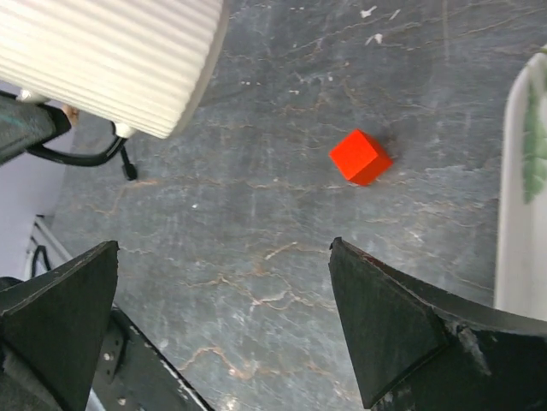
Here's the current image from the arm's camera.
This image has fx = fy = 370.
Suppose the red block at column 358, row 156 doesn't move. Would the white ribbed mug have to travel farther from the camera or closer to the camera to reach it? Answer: farther
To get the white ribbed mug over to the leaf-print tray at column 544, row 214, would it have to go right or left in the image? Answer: right
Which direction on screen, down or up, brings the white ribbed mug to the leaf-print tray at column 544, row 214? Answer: down
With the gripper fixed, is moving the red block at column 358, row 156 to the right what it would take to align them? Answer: no
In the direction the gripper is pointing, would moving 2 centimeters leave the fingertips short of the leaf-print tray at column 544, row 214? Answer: yes
